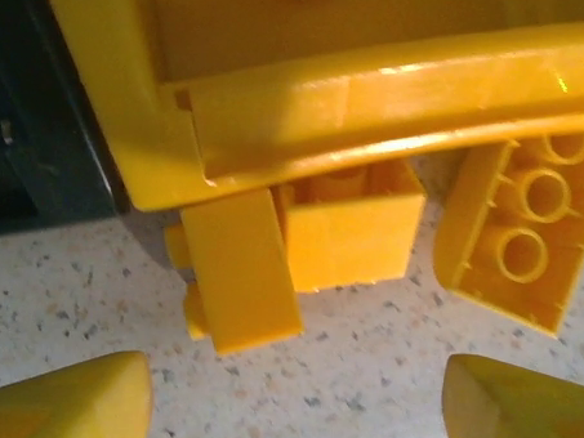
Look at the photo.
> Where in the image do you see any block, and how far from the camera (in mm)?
(352, 229), 112 mm
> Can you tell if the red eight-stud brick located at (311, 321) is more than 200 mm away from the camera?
I don't see the red eight-stud brick anywhere in the frame.
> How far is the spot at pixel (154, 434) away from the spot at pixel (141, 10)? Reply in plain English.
Approximately 106 mm.
